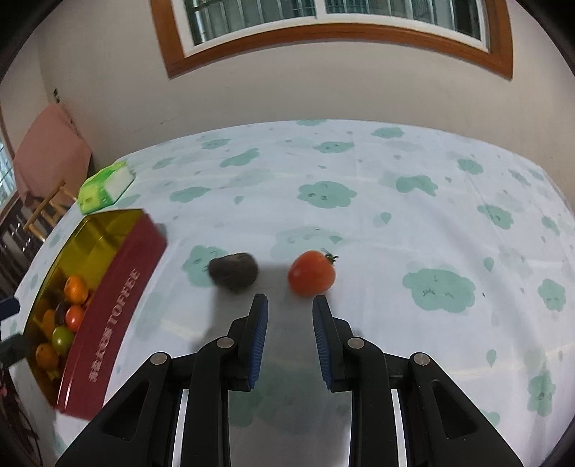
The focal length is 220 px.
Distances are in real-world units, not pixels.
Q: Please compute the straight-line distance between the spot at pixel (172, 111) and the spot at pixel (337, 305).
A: About 51 inches, straight-line.
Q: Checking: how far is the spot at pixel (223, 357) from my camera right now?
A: 3 inches from the camera.
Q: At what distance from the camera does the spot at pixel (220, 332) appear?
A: About 6 inches.
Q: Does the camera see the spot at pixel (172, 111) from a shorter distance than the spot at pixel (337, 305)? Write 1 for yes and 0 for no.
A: 0
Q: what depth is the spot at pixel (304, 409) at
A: Around 4 inches.
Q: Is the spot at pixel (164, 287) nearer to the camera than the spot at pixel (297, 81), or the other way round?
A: It's the spot at pixel (164, 287).
